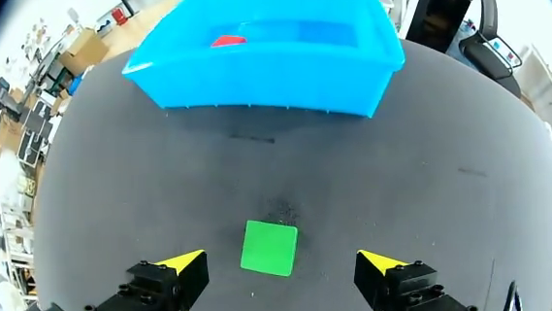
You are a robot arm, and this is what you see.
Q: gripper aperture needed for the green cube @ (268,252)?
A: Close to 2.8 cm.
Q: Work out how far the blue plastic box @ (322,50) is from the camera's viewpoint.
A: 10.0 cm.
